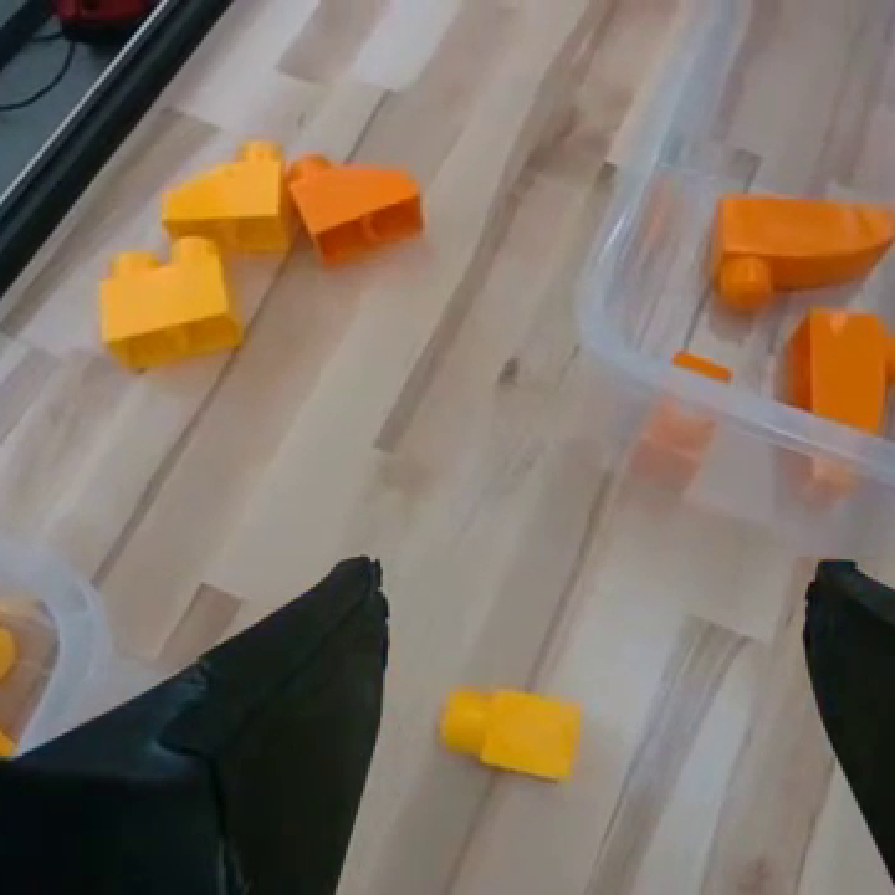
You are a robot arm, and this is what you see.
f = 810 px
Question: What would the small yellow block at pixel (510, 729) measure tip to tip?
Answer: 6.0cm

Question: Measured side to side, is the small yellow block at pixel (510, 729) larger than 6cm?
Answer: no

